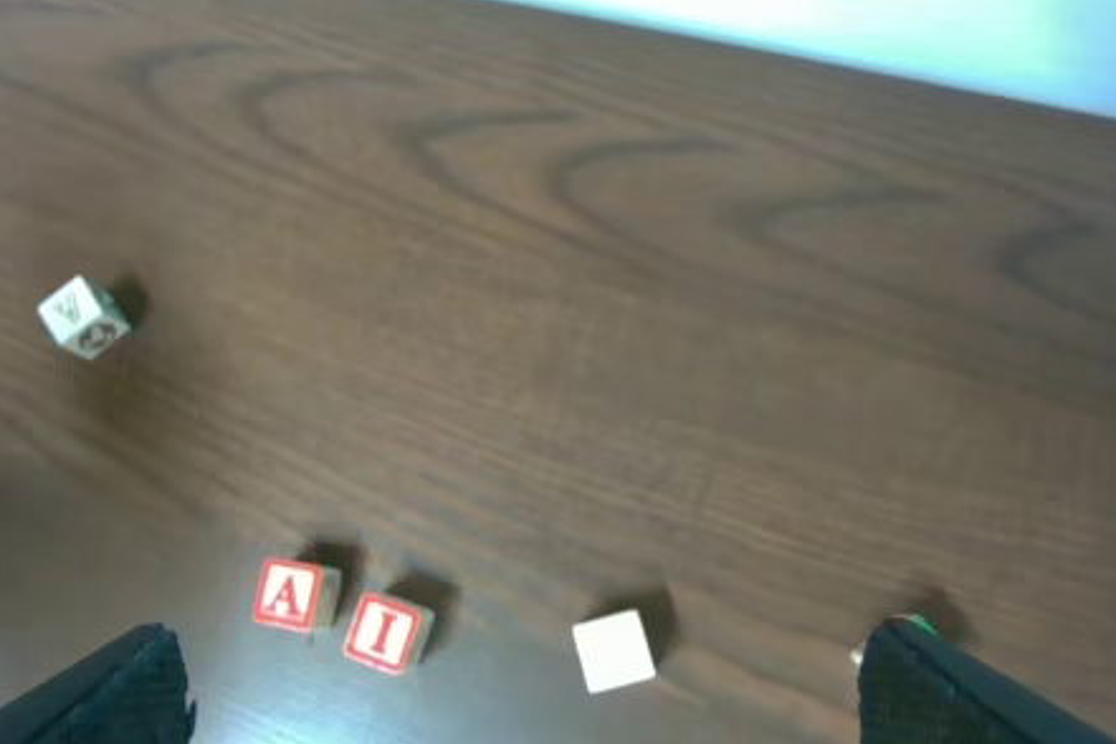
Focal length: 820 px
How wide does the hand have to open to take the block at [82, 317]?
=> It measures about 1.5 inches.
What's the distance to the block at [82, 317] from the camera position?
=> It's roughly 17.8 inches from the lens.
